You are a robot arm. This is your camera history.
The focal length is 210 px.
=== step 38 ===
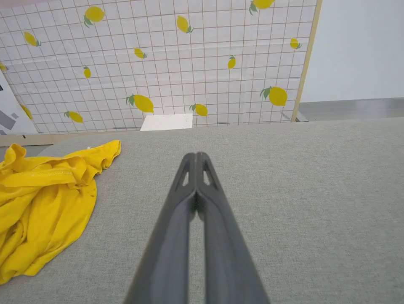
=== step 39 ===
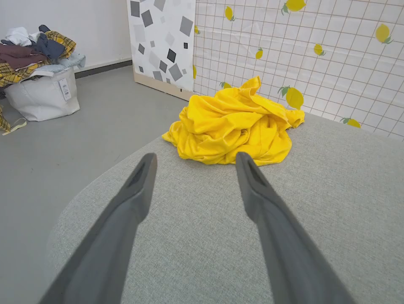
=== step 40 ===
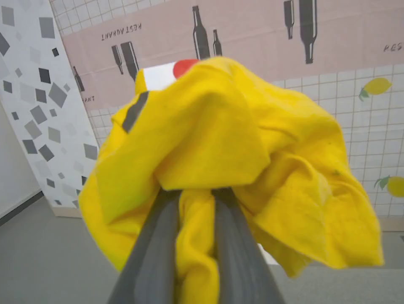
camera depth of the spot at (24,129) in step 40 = 995 millimetres.
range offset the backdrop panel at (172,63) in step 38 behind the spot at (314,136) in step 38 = 426 millimetres.
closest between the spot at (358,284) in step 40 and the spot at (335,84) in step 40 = The spot at (358,284) in step 40.
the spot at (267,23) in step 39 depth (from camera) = 876 millimetres.
